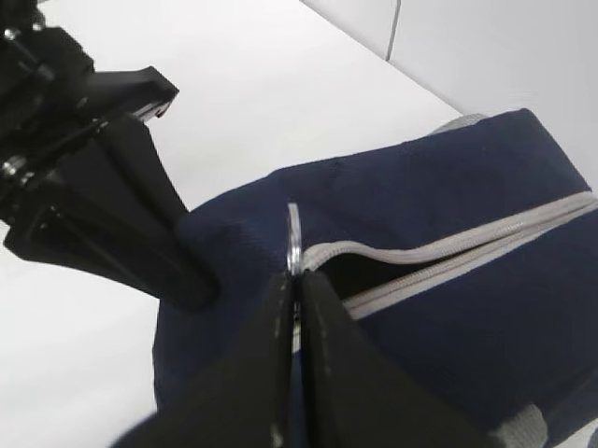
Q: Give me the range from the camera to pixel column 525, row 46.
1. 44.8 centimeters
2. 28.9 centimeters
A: 1.
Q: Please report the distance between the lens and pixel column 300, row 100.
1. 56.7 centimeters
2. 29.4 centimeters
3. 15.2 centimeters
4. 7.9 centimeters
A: 1.
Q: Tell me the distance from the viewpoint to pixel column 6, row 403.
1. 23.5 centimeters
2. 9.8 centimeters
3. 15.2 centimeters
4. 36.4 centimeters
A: 4.
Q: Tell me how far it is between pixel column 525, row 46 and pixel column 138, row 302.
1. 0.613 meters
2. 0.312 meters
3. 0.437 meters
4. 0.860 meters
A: 3.
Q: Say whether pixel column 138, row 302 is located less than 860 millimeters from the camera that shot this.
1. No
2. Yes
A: 2.
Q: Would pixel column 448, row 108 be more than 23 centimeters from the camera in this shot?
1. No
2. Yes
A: 2.
